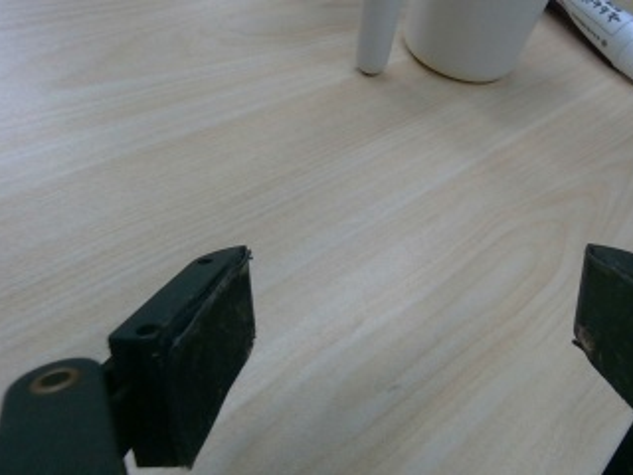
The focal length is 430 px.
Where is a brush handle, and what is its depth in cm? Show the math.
Pixel: (376, 34)
Opposite edges: (358, 34), (392, 38)
Span in pixels = √((392 − 358)² + (38 − 34)²) = 34 px
Actual span ≈ 1.6 cm
Distance from the camera = focal length × actual span / span in pixels = 430 × 1.6 / 34 = 20.2 cm
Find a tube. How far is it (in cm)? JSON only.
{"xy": [620, 34], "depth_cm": 27.9}
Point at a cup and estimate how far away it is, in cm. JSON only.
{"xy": [471, 34], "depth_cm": 21.9}
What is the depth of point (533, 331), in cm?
15.4
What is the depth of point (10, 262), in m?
0.130
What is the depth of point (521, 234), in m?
0.182
